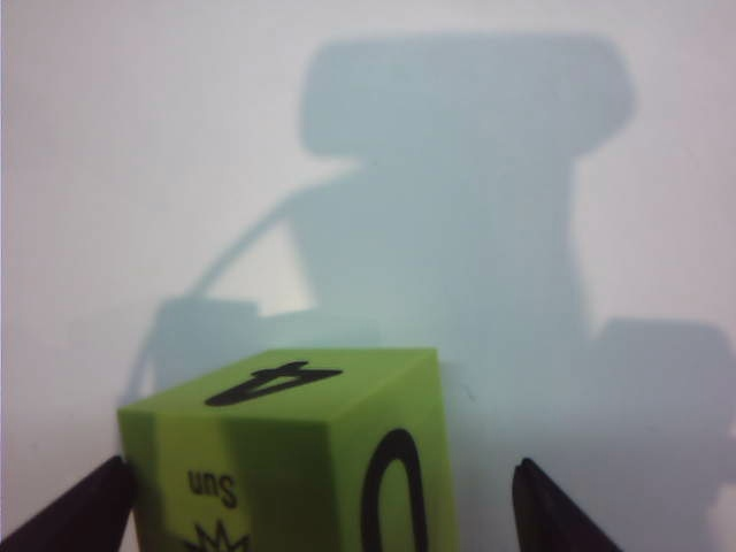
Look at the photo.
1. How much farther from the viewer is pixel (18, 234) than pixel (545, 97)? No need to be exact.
Estimated 2 cm.
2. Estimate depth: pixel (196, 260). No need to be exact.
15 cm from the camera.
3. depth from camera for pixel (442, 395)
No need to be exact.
Depth: 14 cm.
